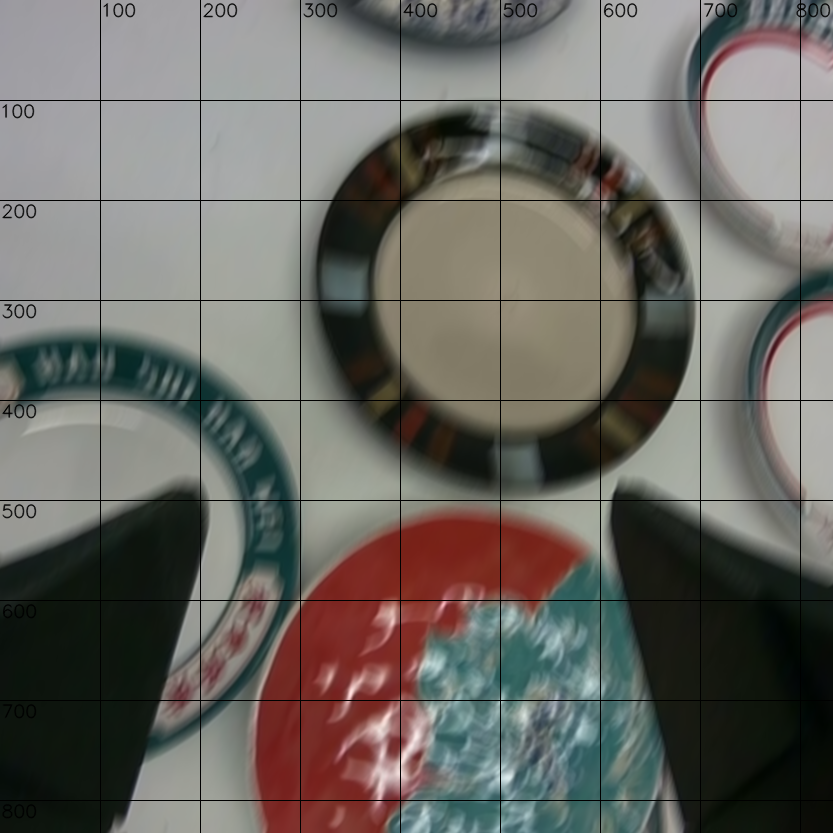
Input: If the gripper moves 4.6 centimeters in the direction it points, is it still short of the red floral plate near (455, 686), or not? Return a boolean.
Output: False
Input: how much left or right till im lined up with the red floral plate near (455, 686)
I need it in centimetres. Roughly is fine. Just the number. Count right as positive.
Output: 2
